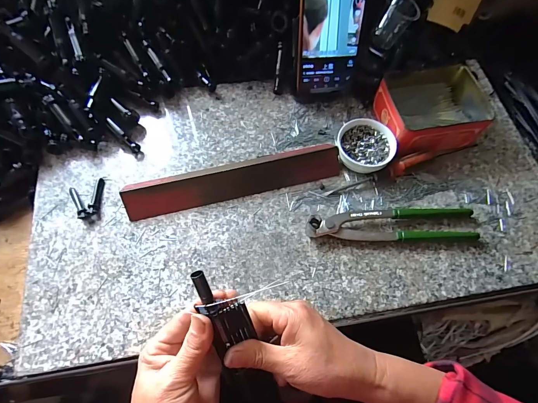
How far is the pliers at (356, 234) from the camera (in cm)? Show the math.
Opposite edges: (307, 222), (471, 217)
Physical size across the line of sight ≈ 19.2 cm
Size in the image = sqrt((471 - 307)^2 + (222 - 217)^2) = 164 px
Focal length ≈ 310 px
Distance from the camera = focal length * physical size / size in the image = 310 * 19.2 / 164 = 36.3 cm
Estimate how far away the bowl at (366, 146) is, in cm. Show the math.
Opposite edges: (336, 145), (397, 145)
Physical size across the line of sight ≈ 7.8 cm
Size in the image = 397 - 336 = 61 px
Distance from the camera = focal length * physical size / size in the image = 310 * 7.8 / 61 = 39.6 cm
